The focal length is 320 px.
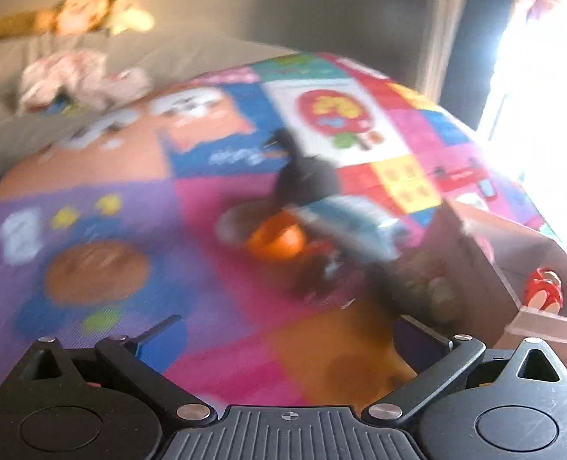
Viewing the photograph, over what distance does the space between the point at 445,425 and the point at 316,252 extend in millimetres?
204

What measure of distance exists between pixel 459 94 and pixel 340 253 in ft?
3.719

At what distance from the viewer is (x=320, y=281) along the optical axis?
232 millimetres

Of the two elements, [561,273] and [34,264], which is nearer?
[34,264]

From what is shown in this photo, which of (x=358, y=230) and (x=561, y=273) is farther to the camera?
(x=561, y=273)

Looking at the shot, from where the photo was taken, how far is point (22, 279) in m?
0.182

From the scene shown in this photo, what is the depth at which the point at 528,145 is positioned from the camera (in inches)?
89.94

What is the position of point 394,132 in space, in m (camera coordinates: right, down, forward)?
(0.189, -0.169, 0.518)

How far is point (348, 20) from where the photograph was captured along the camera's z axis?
1168 millimetres

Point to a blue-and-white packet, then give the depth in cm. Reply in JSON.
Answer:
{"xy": [353, 226], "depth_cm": 26.6}

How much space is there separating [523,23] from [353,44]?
7.431ft

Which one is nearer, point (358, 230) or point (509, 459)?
point (509, 459)

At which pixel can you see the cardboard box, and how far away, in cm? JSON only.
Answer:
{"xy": [549, 282], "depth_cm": 25.4}

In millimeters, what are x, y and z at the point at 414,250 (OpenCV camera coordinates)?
(130, 20, 306)

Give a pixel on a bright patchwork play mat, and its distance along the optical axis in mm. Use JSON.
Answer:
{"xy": [114, 196], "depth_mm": 273}

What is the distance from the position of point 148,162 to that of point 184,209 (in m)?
0.070

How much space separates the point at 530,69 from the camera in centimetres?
214.6

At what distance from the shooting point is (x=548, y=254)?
325 millimetres

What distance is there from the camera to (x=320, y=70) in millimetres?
568

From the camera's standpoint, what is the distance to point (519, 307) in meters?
0.167
